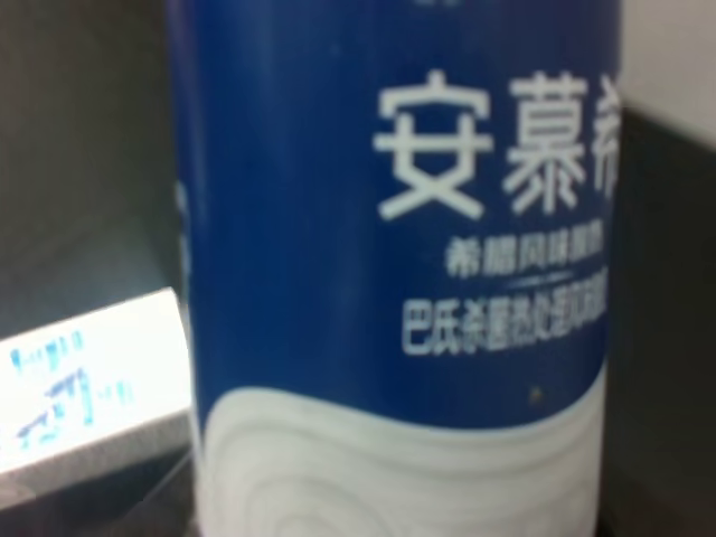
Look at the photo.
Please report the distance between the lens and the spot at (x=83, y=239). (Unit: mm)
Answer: The spot at (x=83, y=239) is at a depth of 417 mm.
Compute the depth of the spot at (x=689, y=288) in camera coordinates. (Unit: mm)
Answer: The scene depth at the spot at (x=689, y=288) is 430 mm.
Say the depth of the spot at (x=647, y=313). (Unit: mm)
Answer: From the lens, the spot at (x=647, y=313) is about 416 mm away.
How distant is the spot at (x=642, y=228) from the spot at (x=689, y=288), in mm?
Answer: Taking depth into account, the spot at (x=689, y=288) and the spot at (x=642, y=228) are 50 mm apart.
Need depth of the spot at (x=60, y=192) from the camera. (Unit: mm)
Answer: The estimated depth of the spot at (x=60, y=192) from the camera is 436 mm.
